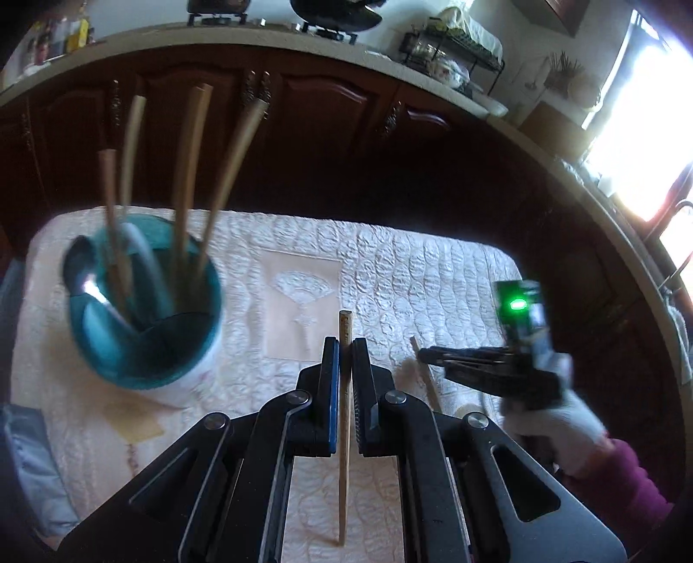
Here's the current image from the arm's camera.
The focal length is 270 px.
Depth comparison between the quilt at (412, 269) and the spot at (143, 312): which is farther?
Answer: the quilt
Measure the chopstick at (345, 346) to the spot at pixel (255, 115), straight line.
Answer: 0.138 m
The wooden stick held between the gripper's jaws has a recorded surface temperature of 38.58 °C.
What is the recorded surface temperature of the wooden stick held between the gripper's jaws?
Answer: 38.58 °C
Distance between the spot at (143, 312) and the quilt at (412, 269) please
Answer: 0.341 m
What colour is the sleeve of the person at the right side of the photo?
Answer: The sleeve is purple.
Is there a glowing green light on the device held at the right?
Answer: Yes, there is.
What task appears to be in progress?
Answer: Picking up wooden sticks
